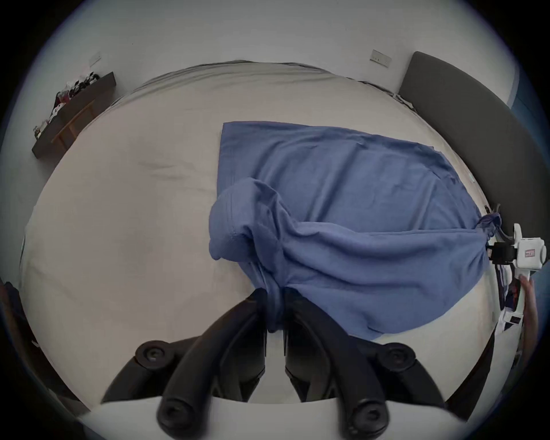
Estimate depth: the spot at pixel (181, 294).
It's about 4.7 in away.
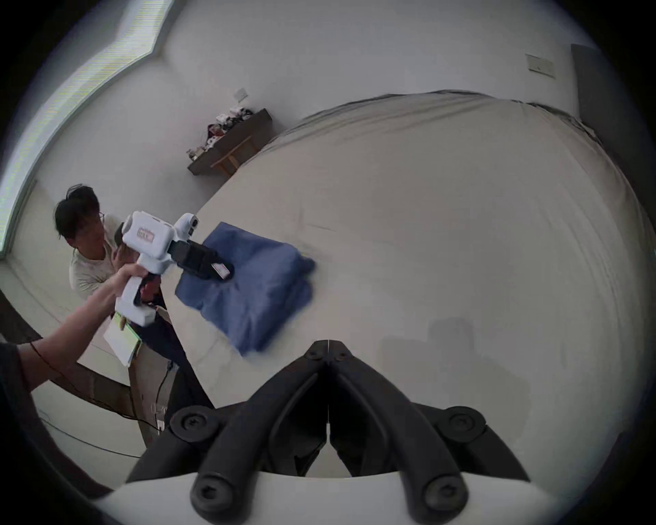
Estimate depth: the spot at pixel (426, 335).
It's about 7.6 in away.
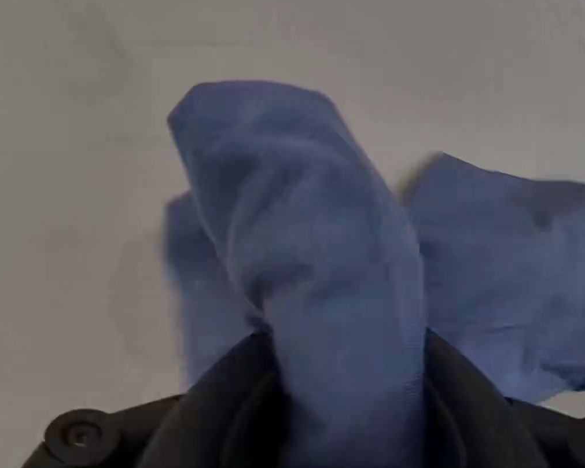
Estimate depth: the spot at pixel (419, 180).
It's about 7.6 in away.
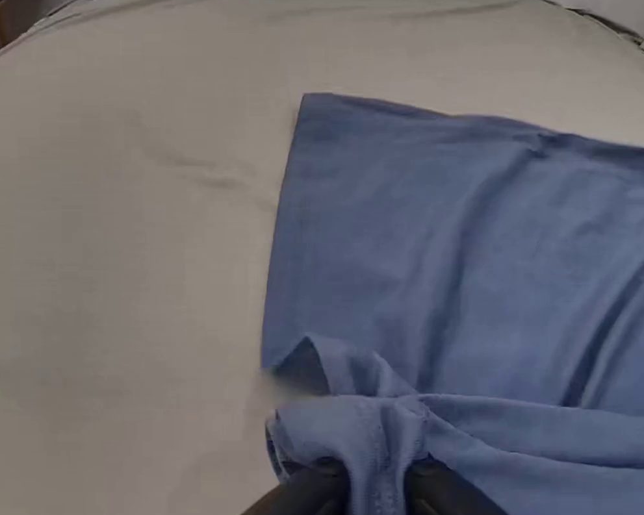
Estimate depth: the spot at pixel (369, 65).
It's about 16.8 in away.
